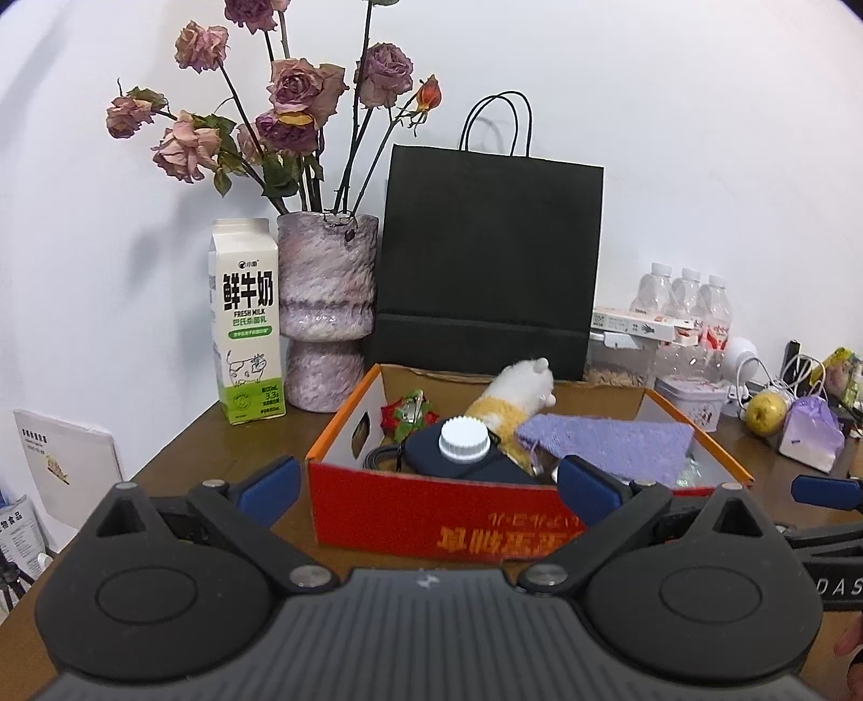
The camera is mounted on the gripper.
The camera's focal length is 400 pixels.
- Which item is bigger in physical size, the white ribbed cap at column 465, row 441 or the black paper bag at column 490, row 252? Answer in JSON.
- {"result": "black paper bag"}
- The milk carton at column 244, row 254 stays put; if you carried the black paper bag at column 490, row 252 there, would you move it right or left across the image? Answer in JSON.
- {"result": "left"}
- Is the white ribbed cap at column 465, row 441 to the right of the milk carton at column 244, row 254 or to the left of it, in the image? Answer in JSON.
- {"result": "right"}
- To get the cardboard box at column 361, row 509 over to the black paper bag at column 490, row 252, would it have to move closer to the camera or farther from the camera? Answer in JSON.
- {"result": "farther"}
